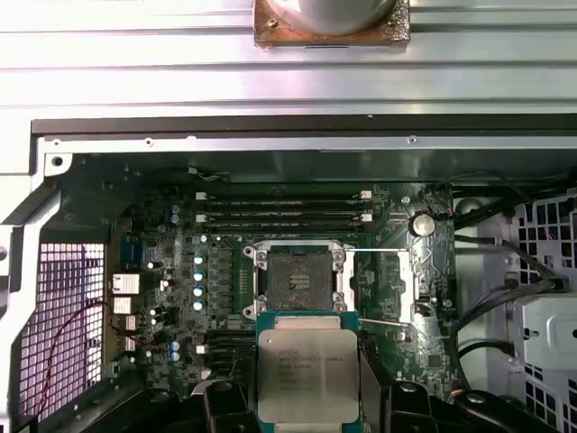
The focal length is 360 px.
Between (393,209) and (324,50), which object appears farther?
(324,50)

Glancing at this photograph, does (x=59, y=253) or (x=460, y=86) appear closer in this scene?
(x=59, y=253)

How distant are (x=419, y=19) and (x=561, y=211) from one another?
22.7 cm

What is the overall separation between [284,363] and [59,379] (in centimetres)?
18.1

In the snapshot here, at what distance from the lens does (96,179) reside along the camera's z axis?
0.777 ft

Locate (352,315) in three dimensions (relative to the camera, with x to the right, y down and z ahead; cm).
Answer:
(3.0, 4.3, 16.2)

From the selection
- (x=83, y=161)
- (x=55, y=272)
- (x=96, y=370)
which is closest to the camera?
(x=83, y=161)

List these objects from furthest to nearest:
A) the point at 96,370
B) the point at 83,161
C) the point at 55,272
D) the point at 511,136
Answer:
the point at 96,370 > the point at 55,272 > the point at 83,161 > the point at 511,136

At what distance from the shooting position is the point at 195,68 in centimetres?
36.1

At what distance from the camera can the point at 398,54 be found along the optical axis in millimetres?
358

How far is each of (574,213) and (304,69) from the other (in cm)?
26.5

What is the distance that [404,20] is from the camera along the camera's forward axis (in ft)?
1.156

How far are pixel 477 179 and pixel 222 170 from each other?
230 mm

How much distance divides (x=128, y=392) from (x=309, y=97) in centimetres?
31.7

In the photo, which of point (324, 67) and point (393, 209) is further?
point (324, 67)

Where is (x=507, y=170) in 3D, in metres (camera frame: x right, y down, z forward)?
(0.181, -0.041, 0.292)

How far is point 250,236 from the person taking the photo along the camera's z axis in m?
0.332

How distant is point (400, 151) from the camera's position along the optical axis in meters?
0.188

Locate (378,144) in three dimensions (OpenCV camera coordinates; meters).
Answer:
(0.047, -0.039, 0.185)

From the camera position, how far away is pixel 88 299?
10.79 inches

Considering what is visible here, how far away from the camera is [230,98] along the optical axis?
0.358m

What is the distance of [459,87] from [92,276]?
14.86 inches

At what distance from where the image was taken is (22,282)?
0.198m
